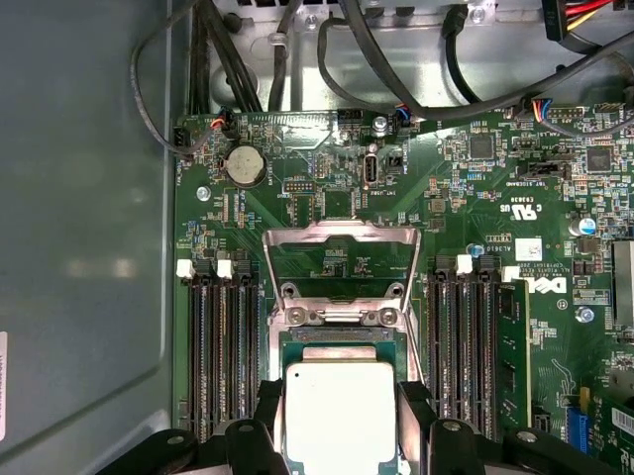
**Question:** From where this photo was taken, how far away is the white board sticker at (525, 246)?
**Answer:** Looks like 0.197 m.

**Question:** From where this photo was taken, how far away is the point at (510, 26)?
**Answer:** Looks like 0.217 m.

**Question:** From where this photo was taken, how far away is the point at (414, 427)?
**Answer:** Looks like 0.118 m.

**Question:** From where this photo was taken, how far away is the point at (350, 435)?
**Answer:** Looks like 0.146 m.

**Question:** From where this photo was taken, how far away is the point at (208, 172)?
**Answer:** Looks like 0.212 m.

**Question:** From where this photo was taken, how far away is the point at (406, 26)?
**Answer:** Looks like 0.221 m.

